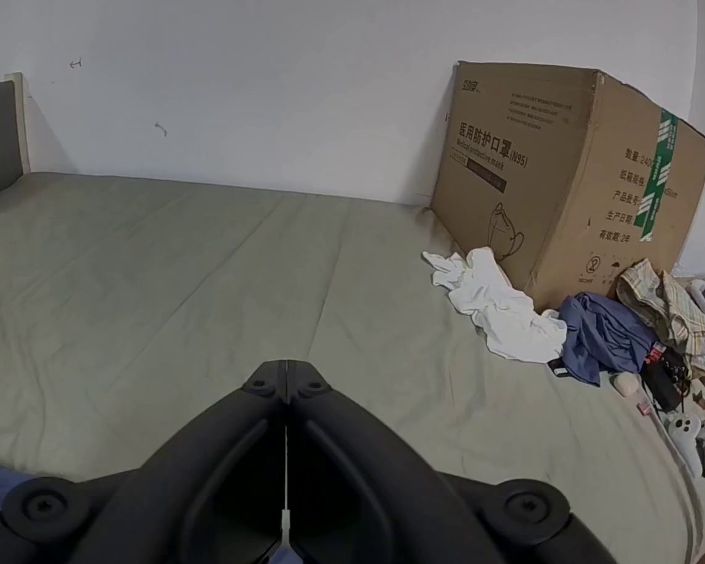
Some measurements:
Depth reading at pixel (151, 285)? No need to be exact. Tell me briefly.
21 inches.
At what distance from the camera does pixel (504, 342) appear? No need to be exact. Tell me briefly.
23 inches from the camera.
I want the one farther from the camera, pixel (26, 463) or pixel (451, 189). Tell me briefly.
Pixel (451, 189) sits farther back.
